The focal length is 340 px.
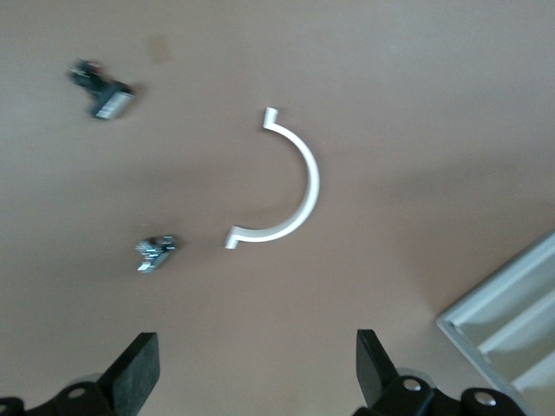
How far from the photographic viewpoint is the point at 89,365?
52.3cm

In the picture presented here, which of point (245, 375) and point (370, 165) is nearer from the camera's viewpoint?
point (370, 165)

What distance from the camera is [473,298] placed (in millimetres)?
524

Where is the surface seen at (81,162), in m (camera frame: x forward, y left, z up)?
(0.427, 0.255, 0.063)

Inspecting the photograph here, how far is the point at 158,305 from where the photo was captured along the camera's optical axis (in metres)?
0.502

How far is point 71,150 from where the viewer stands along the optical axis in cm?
42.2

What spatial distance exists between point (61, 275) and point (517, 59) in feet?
2.250

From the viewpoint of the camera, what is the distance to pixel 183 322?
0.515 m

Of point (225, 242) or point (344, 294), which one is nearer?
point (225, 242)

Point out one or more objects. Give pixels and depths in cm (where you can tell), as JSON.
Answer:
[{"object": "dark-headed fitting", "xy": [102, 91], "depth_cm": 38.4}, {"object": "big white cabinet", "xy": [512, 321]}, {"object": "white curved strip", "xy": [313, 183], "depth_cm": 44.7}, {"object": "small shiny metal fitting", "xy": [156, 252], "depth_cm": 45.7}]

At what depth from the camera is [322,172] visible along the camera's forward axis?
0.460m

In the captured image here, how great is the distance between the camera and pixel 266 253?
49.1 centimetres

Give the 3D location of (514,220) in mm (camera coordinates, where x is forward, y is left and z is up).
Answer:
(509, -358, -13)

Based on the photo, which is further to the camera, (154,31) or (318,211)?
(318,211)

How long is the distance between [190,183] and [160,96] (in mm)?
113

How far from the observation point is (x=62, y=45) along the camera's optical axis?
15.16 inches

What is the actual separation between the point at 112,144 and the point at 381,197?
36.8 cm

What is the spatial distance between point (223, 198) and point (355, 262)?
0.220 m
